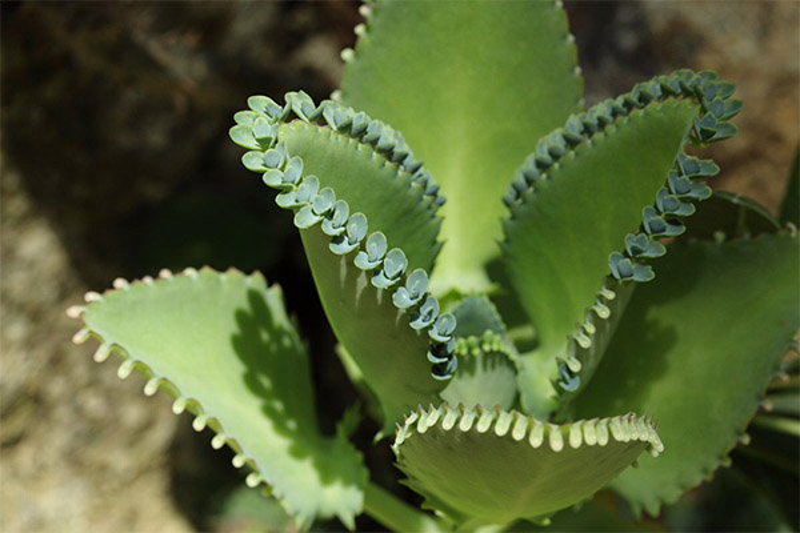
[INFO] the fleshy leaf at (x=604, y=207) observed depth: 37cm
